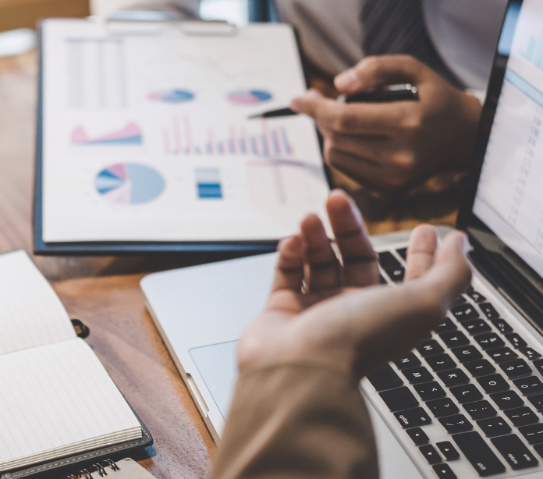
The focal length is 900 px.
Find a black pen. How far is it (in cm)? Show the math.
Location: (360, 97)
Opposite edges: (249, 118), (417, 90)
Apparent span = √((417 − 249)² + (118 − 90)²) = 170 px
True span ≈ 12.8 cm
Depth = focal length × true span ÷ apparent span = 900 × 12.8 ÷ 170 = 67.8 cm
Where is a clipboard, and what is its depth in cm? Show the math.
Location: (150, 244)
Opposite edges: (133, 253), (173, 17)
Apparent span = √((173 − 133)² + (253 − 17)²) = 239 px
True span ≈ 16.4 cm
Depth = focal length × true span ÷ apparent span = 900 × 16.4 ÷ 239 = 61.8 cm
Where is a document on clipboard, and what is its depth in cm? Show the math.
Location: (172, 134)
Opposite edges: (40, 122), (319, 148)
Apparent span = √((319 − 40)² + (148 − 122)²) = 280 px
True span ≈ 21.7 cm
Depth = focal length × true span ÷ apparent span = 900 × 21.7 ÷ 280 = 69.8 cm
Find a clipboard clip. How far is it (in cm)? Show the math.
Location: (164, 24)
Opposite edges: (106, 21), (236, 29)
Apparent span = √((236 − 106)² + (29 − 21)²) = 130 px
True span ≈ 11.6 cm
Depth = focal length × true span ÷ apparent span = 900 × 11.6 ÷ 130 = 80.3 cm
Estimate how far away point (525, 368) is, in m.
0.531
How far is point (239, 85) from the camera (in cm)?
76.2
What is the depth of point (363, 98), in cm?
68.2
